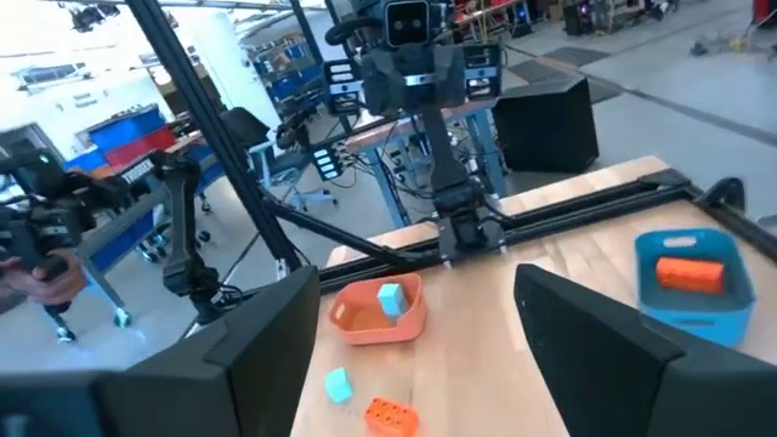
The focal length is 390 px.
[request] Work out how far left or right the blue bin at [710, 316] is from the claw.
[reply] right: 32 centimetres
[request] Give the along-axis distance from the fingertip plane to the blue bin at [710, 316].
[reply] 24 centimetres
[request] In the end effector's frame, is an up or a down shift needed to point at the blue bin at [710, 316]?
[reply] down
